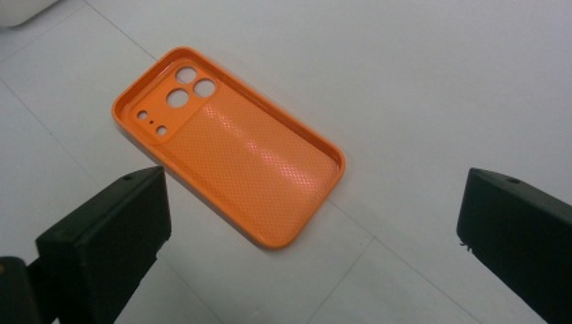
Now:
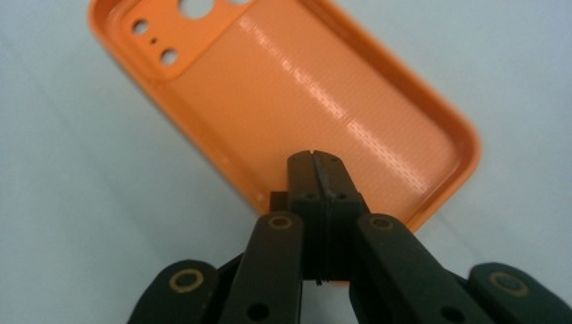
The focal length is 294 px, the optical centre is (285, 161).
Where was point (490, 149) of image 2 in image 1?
[354, 162]
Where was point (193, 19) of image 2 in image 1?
[176, 108]
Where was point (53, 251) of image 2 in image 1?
hidden
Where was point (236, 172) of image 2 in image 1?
[207, 193]
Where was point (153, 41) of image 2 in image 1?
[150, 122]
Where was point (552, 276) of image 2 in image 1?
[397, 227]
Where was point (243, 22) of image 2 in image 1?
[206, 107]
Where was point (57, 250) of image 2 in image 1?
hidden
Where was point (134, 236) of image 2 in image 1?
hidden
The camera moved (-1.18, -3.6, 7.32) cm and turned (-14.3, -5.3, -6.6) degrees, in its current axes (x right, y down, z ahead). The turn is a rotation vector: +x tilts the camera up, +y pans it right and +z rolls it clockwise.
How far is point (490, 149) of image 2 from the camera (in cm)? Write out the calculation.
Same point in image 1: (354, 162)
Lens distortion: small
Without the rotation = (354, 162) rotated by (14.3, 5.3, 6.6) degrees = (390, 96)
Shift in x = 390 − 490 = -100 px
Pixels from centre = 390 − 285 = 105 px
Depth = (focal length × move right − pixels from centre × move ahead) ÷ shift = (294 × (-1.18) − 105 × 7.32) ÷ (-100) = (-346.92 − 768.6) ÷ (-100) = -1115.52 ÷ (-100) = 11.2 cm
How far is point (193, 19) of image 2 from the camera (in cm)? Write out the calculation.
Same point in image 1: (176, 108)
Lens distortion: small
Without the rotation = (176, 108) rotated by (14.3, 5.3, 6.6) degrees = (210, 18)
Shift in x = 210 − 193 = 17 px
Pixels from centre = 210 − 285 = -75 px
Depth = (focal length × move right − pixels from centre × move ahead) ÷ shift = (294 × (-1.18) − (-75) × 7.32) ÷ 17 = (-346.92 − (-549)) ÷ 17 = 202.08 ÷ 17 = 11.9 cm
